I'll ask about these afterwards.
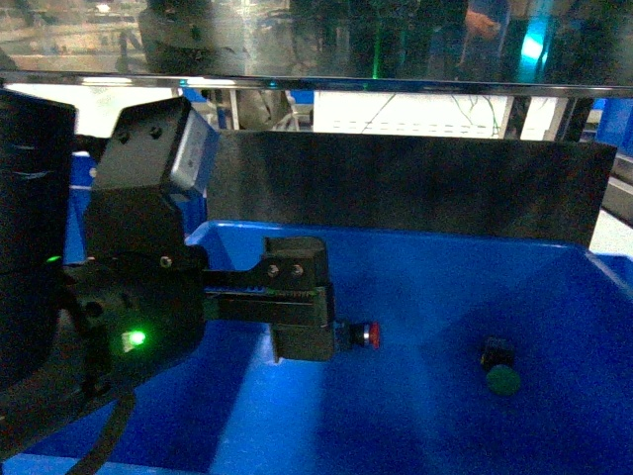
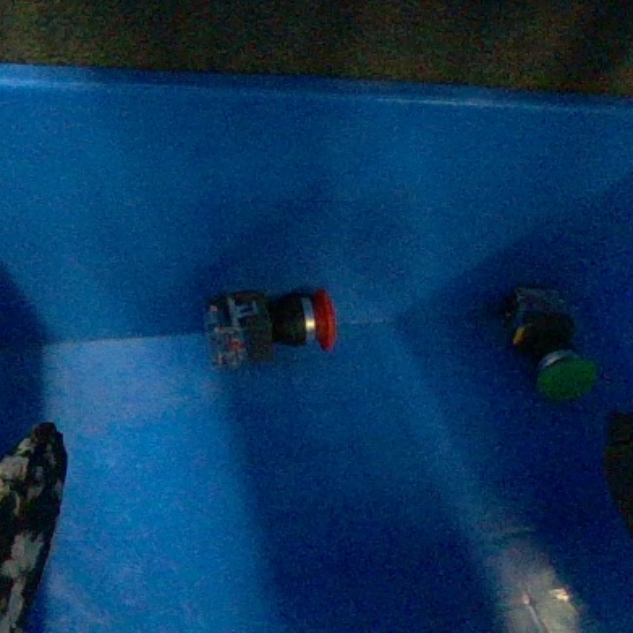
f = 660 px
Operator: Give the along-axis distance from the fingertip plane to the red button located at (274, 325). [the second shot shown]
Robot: 0.249 meters
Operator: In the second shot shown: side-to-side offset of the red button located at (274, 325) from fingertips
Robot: left: 0.013 meters
